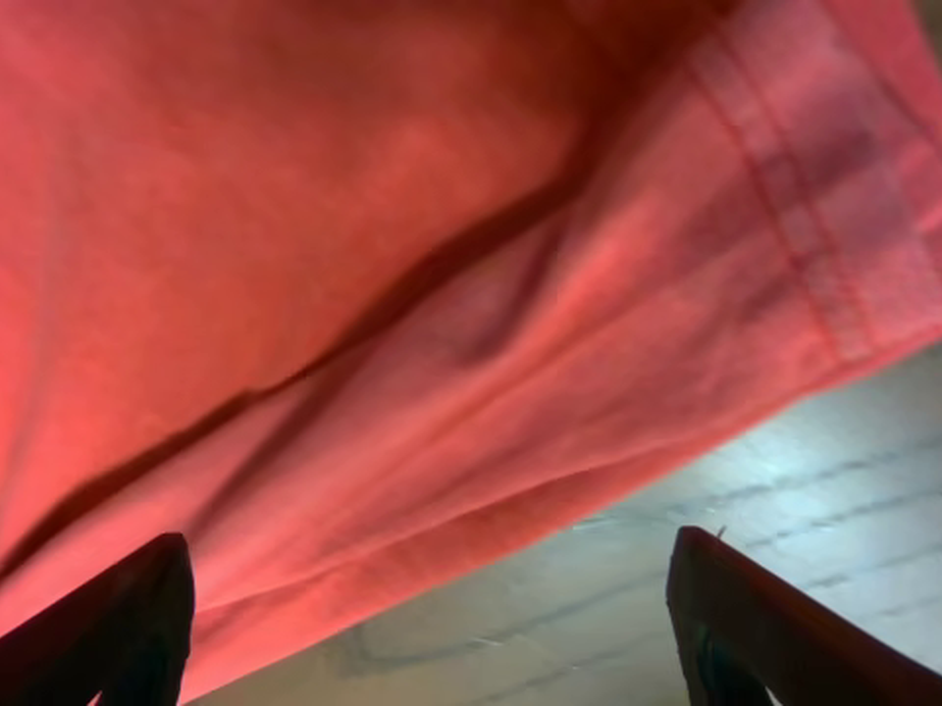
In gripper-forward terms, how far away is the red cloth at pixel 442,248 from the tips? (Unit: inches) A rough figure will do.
3
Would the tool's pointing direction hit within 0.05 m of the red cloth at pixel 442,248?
yes
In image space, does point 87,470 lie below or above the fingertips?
above
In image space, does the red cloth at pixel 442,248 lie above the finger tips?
yes
